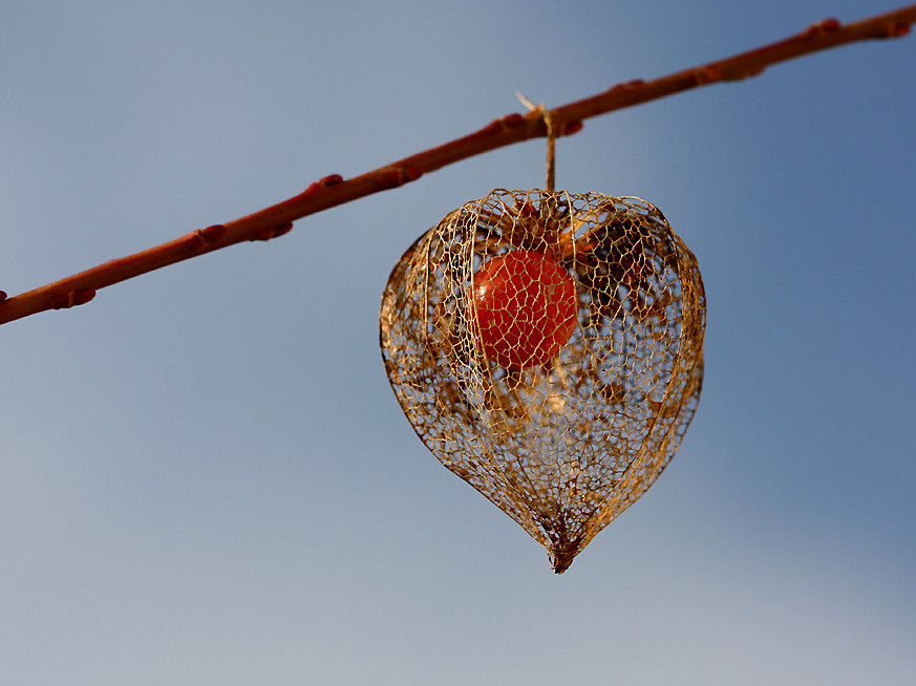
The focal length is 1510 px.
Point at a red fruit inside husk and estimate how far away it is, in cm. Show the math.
Location: (524, 308)
Opposite edges: (524, 250), (524, 367)
Span in pixels = 367 - 250 = 117 px
Real span ~ 1.4 cm
Depth = focal length * real span / span in pixels = 1510 * 1.4 / 117 = 18.1 cm
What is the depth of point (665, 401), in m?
0.184
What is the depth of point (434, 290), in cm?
18.5
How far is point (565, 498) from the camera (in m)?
0.181
